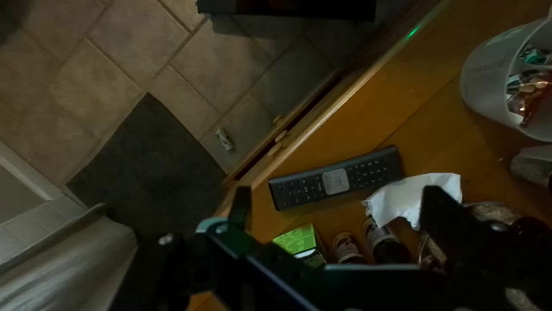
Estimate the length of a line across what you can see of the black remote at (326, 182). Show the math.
Actual span ≈ 18.9 cm
Endpoints: (272, 197), (401, 162)
Apparent span = √((401 - 272)² + (197 - 162)²) = 134 px
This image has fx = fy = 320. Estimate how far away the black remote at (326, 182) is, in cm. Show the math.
Depth = focal length × actual span / apparent span = 320 × 18.9 / 134 = 45.1 cm
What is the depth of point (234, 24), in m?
1.184
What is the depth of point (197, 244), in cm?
11.4
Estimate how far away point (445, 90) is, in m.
0.431
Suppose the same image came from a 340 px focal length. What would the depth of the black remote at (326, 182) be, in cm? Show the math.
Depth = focal length × actual span / apparent span = 340 × 18.9 / 134 = 48.0 cm
